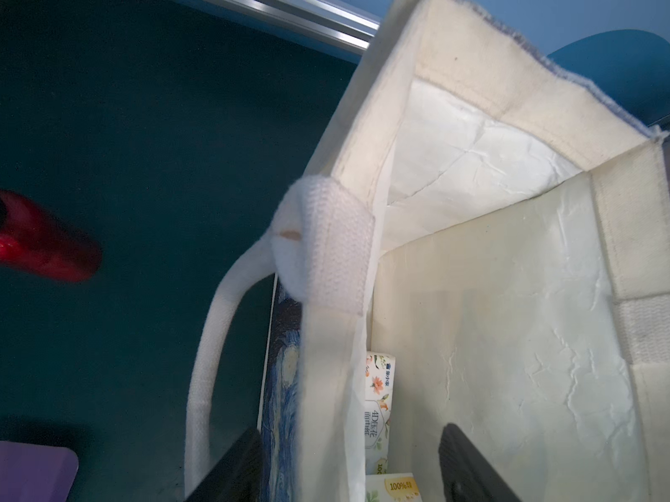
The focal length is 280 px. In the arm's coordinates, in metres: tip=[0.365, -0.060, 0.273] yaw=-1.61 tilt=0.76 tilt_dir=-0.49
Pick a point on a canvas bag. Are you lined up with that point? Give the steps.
Canvas bag: at (469, 236)
Going straight down, the gripper lands at: (268, 357)
Error right in the image: about 0.149 m
Error up in the image: about 0.105 m
Image right, in the arm's axes = (cos(yaw), sin(yaw)) = (cos(-1.61), sin(-1.61)) = (-0.039, -0.999)
Image up, in the arm's axes = (-sin(yaw), cos(yaw)) = (0.999, -0.039)
Move = error right * image right + error up * image up = 0.149 * (-0.039, -0.999) + 0.105 * (0.999, -0.039) = (0.099, -0.153) m
New position = tip + move = (0.365, -0.060) + (0.099, -0.153) = (0.464, -0.213) m
Distance to move = sqrt(0.099^2 + (-0.153)^2) = 0.182 m
Lined up (within 0.02 m)? 0.182 >= 0.02, so no
